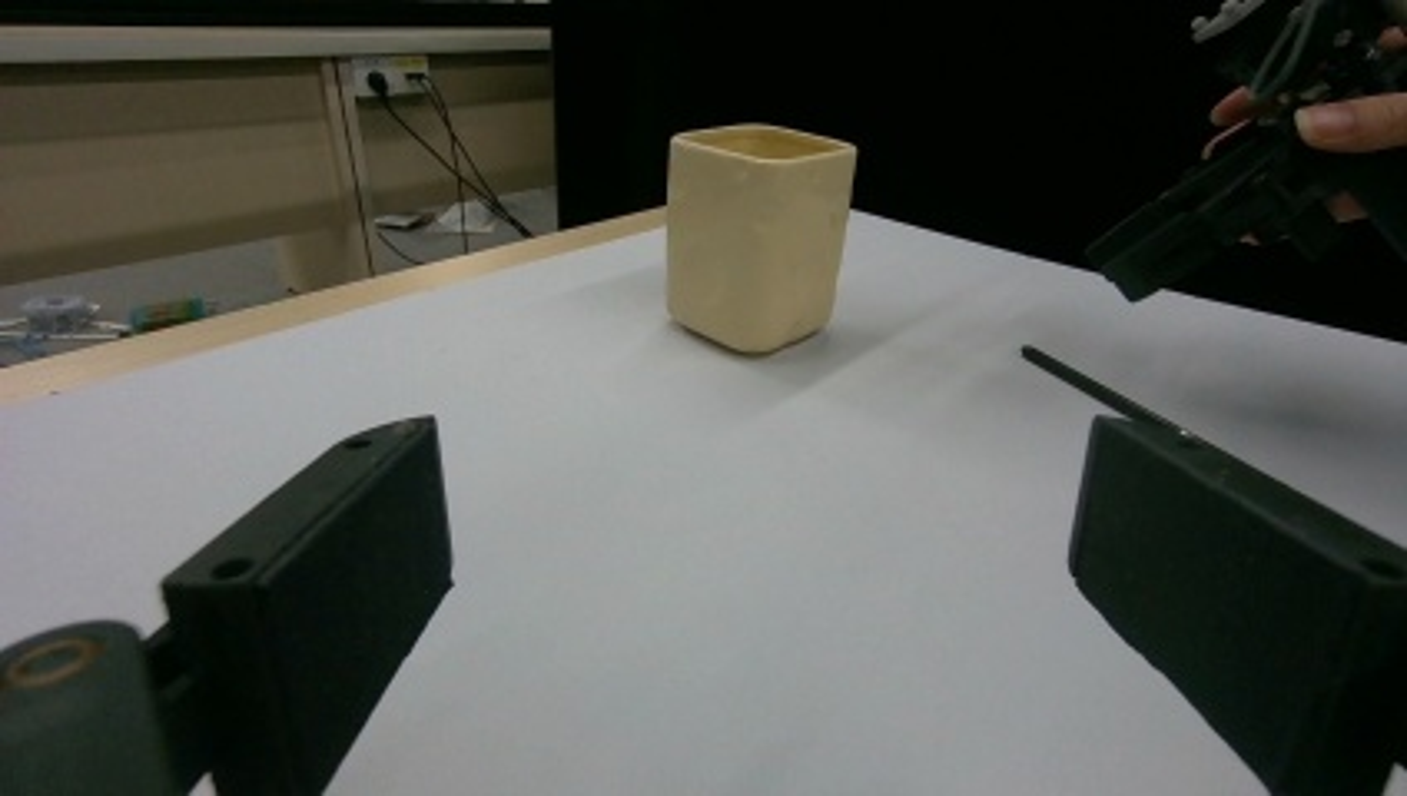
[request] If a spotlight crossed the photo starting at the right edge, would it light the wall socket after or before lighting the centre?
[reply] after
[request] Suppose the picture is mirrored left-to-right. Is the wall socket then to the left or right of the cup?
[reply] right
[request] If a depth cutoff kept only the closer of the cup and the wall socket, would the cup be kept?
[reply] yes
[request] With two side-by-side cameras at this spot, which would have the smaller pixel offset between views: the wall socket or the cup?
[reply] the wall socket
